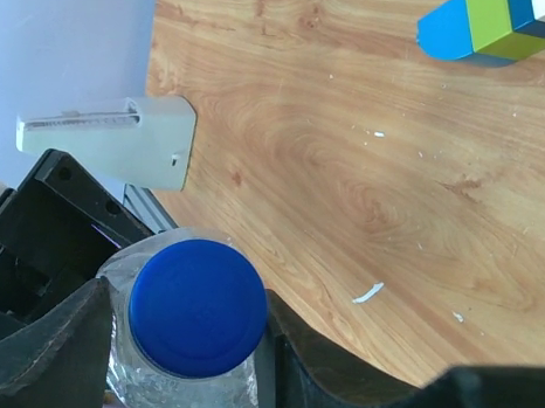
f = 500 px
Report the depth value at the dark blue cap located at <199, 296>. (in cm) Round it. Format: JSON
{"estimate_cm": 11}

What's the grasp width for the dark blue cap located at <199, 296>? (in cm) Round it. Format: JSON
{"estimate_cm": 3}

